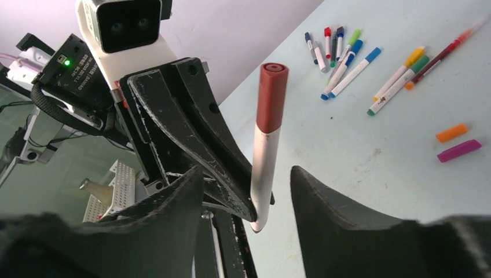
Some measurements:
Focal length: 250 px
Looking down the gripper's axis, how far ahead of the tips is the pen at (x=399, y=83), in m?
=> About 0.236 m along the axis.
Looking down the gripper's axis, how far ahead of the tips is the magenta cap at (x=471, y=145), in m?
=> About 0.095 m along the axis.
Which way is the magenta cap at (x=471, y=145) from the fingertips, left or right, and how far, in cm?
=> About 26.1 cm right, I think.
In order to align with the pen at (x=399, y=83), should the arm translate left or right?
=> Right, no doubt.
